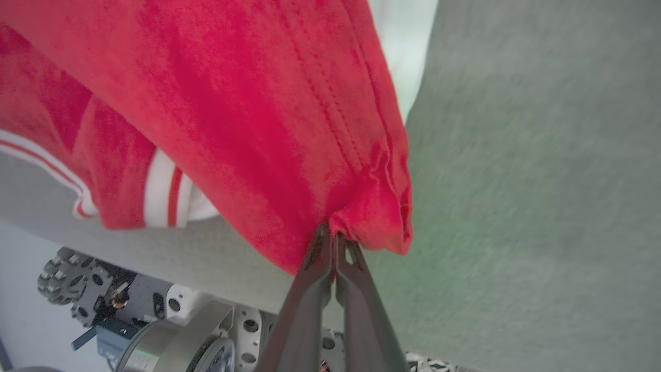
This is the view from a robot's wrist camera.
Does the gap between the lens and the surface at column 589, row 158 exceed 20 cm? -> No
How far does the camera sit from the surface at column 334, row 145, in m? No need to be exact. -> 0.10 m.
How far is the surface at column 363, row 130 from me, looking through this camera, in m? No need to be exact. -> I'd say 0.10 m.
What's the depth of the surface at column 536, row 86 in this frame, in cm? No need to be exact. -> Approximately 9 cm.
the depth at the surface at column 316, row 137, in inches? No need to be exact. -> It's about 4 in away.
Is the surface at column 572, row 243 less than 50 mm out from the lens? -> No
